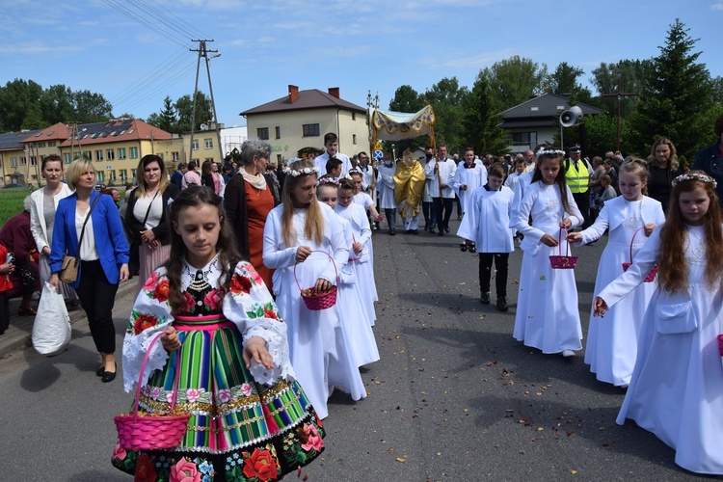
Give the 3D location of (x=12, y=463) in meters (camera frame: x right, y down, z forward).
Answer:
(-2.50, 1.59, 4.29)

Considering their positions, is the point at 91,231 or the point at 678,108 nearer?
the point at 91,231

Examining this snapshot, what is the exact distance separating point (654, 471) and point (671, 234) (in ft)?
5.24

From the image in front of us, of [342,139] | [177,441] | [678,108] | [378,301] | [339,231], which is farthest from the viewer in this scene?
[342,139]

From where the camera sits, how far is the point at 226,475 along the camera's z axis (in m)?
2.73

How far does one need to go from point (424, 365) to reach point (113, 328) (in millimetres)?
3192

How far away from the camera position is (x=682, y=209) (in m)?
4.18

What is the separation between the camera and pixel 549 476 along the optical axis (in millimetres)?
3861

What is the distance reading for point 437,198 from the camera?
16688 mm

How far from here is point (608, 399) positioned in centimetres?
512

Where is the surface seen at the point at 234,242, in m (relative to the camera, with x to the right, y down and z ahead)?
(-0.67, 0.01, 3.18)

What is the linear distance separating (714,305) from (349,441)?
2.72 metres

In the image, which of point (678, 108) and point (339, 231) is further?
point (678, 108)

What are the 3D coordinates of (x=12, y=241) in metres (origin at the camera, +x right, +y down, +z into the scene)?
(-4.82, 0.01, 8.26)

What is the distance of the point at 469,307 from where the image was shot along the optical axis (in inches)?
339

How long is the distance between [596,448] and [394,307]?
4735 mm

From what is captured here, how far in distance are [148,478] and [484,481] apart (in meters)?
2.12

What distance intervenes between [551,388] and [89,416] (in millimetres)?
4046

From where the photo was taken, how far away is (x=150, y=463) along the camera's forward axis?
2.73 metres

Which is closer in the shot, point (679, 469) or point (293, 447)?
point (293, 447)

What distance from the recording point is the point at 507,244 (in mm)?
8688

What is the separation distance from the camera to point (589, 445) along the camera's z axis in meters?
4.28

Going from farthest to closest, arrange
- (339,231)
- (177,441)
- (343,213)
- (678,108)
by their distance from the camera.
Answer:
(678,108) → (343,213) → (339,231) → (177,441)
